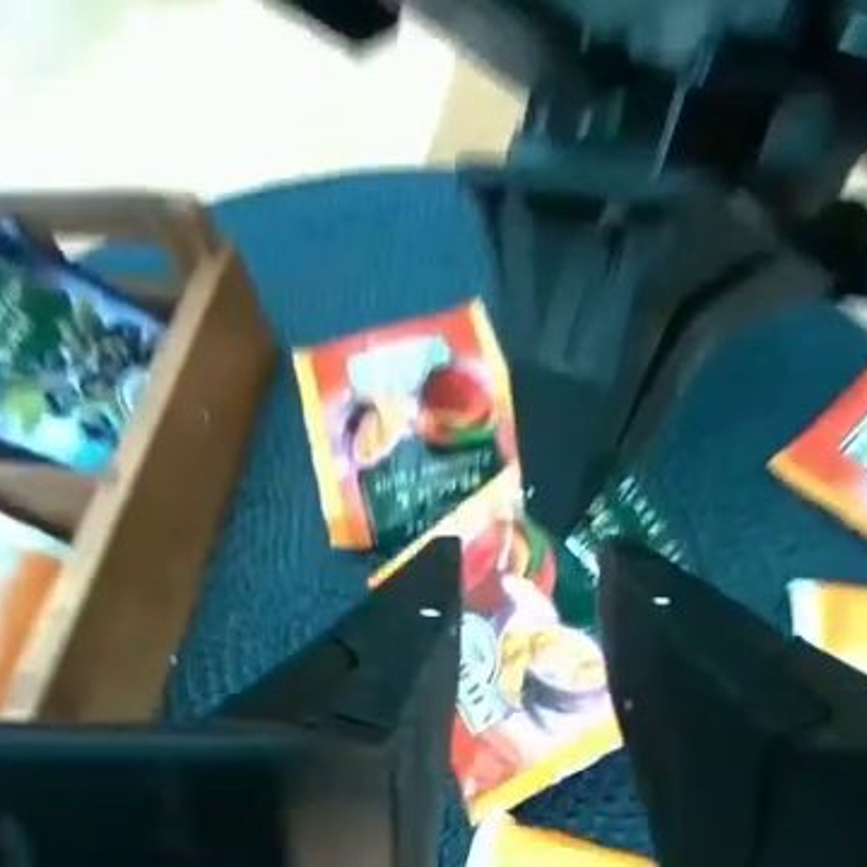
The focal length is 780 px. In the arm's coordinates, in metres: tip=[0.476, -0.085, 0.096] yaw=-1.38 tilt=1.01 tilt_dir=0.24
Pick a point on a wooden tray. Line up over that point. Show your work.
Wooden tray: at (136, 514)
Spot straight below the gripper: (534, 762)
Offset right in the image ≈ -0.093 m
Offset up in the image ≈ 0.049 m
Image right, in the arm's axes = (cos(yaw), sin(yaw)) = (cos(-1.38), sin(-1.38)) = (0.190, -0.982)
Image up, in the arm's axes = (-sin(yaw), cos(yaw)) = (0.982, 0.190)
Move = offset right × image right + offset up × image up = -0.093 × (0.190, -0.982) + 0.049 × (0.982, 0.190) = (0.030, 0.101) m
Target = tip + move = (0.476, -0.085) + (0.030, 0.101) = (0.506, 0.016) m
Distance to move = √(0.030² + 0.101²) = 0.105 m
Lined up already (within 0.02 m)? 0.105 ≥ 0.02, so no
